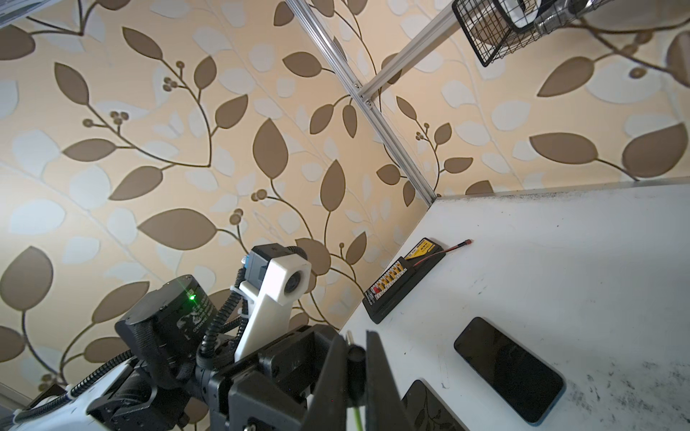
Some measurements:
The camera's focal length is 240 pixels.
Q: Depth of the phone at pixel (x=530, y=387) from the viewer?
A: Roughly 33 centimeters.
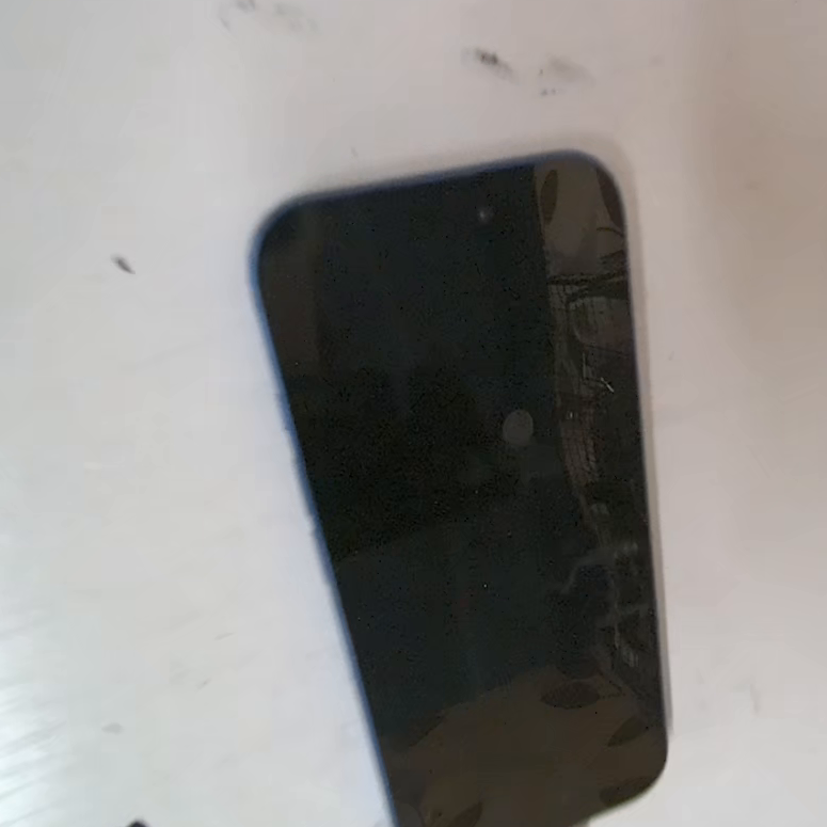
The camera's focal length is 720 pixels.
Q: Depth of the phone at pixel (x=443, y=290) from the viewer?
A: Roughly 13 centimeters.
